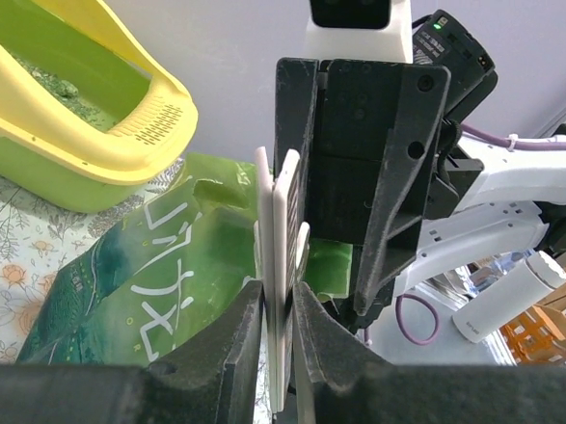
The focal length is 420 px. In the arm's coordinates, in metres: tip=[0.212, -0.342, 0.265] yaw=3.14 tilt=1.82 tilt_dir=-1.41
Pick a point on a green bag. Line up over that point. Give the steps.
Green bag: at (141, 293)
Spot straight below the gripper: below the image
Error right in the image ≈ -0.036 m
Error up in the image ≈ 0.051 m
Image right, in the arm's axes = (cos(yaw), sin(yaw)) = (cos(3.14), sin(3.14)) = (-1.000, 0.002)
Image up, in the arm's axes = (-sin(yaw), cos(yaw)) = (-0.002, -1.000)
Move = error right × image right + error up × image up = -0.036 × (-1.000, 0.002) + 0.051 × (-0.002, -1.000) = (0.036, -0.051) m
Target = tip + move = (0.212, -0.342) + (0.036, -0.051) = (0.248, -0.393) m
Distance to move = √(0.036² + (-0.051)²) = 0.062 m
Lined up before the move (within 0.02 m)? 0.062 ≥ 0.02, so no
